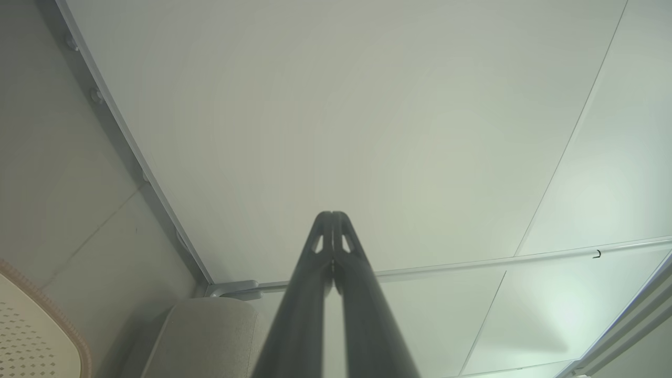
What's the z-distance of the surface at <276, 39> from the camera? [cm] A rough figure will do. Say it as you would aloud.
Answer: Fifty-three centimetres
The surface at <126, 282> closer than the surface at <605, 338>? Answer yes or no.
Answer: Yes
Estimate the distance between the camera and the surface at <209, 144>. [cm] A rough figure will do. Say it as you would aloud.
Answer: Sixty-four centimetres
